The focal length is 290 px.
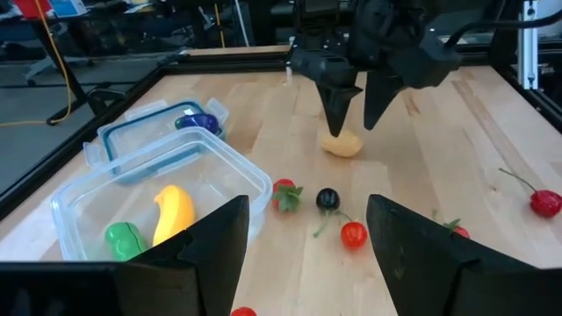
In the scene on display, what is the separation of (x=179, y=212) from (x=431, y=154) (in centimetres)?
31.7

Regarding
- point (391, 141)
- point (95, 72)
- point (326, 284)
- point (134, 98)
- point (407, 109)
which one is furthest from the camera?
point (95, 72)

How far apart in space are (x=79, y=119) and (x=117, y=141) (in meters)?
2.280

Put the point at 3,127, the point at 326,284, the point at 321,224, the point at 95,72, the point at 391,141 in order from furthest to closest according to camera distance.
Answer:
1. the point at 95,72
2. the point at 3,127
3. the point at 391,141
4. the point at 321,224
5. the point at 326,284

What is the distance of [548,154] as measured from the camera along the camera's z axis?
354 millimetres

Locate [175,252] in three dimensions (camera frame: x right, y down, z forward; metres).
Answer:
(-0.025, 0.021, 0.065)

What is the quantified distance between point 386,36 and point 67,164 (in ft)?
1.551

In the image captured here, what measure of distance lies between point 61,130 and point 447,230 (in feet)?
8.957

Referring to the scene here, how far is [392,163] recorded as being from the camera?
0.364m

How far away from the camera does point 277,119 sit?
474 mm

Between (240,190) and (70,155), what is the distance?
294 mm

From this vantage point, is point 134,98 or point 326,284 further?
point 134,98

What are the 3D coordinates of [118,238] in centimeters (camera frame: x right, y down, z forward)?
(-15.8, 7.4, 26.9)

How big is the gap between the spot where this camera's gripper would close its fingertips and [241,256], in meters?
0.031

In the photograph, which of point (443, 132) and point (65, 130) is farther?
point (65, 130)

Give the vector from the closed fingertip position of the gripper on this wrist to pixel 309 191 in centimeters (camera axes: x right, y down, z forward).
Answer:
(2.1, 1.8, 23.1)

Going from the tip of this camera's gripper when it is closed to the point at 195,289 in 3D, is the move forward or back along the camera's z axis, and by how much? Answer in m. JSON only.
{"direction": "back", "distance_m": 0.050}

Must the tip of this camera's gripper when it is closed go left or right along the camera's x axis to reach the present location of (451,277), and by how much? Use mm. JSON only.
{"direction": "right", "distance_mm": 26}

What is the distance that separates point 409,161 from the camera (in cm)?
36.6

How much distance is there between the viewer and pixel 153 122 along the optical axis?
495mm

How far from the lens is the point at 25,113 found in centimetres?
245.2

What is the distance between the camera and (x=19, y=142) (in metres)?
2.081

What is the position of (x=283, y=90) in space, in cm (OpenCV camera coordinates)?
(-0.1, -13.7, 55.3)

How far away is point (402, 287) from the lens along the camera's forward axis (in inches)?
3.20

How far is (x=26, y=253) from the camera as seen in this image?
0.305 metres

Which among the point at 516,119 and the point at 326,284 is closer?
the point at 326,284

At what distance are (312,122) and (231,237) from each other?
0.388 metres
